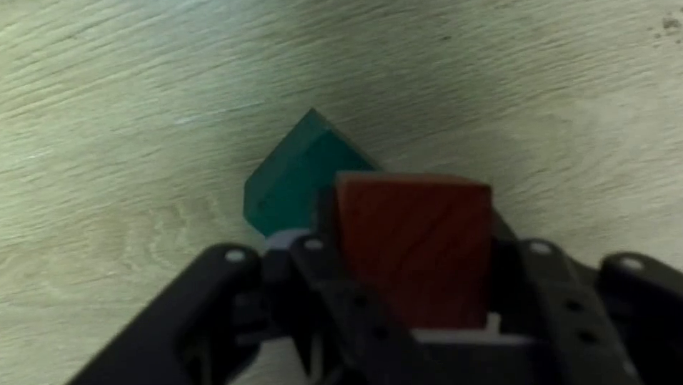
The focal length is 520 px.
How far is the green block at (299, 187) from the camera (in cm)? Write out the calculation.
Actual span ≈ 5.4 cm
Edge pixels: (259, 232), (346, 137)
Apparent span = √((346 − 259)² + (232 − 137)²) = 129 px
Distance from the camera = focal length × actual span ÷ apparent span = 520 × 5.4 ÷ 129 = 21.8 cm
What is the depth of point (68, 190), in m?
0.250
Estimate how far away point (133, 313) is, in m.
0.270
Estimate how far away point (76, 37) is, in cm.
23.1
